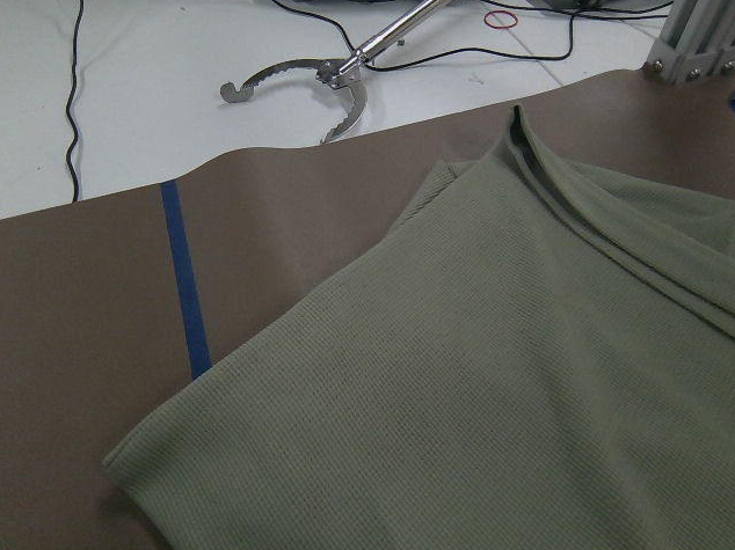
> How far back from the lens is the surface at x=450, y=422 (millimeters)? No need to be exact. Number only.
252
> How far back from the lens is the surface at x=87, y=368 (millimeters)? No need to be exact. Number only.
273
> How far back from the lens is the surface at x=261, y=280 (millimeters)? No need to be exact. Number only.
304
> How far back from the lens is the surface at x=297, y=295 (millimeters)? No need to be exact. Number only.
298
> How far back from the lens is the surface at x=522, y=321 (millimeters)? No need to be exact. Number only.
284
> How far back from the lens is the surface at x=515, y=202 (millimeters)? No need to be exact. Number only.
336
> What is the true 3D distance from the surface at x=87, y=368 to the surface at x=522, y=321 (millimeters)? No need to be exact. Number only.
225
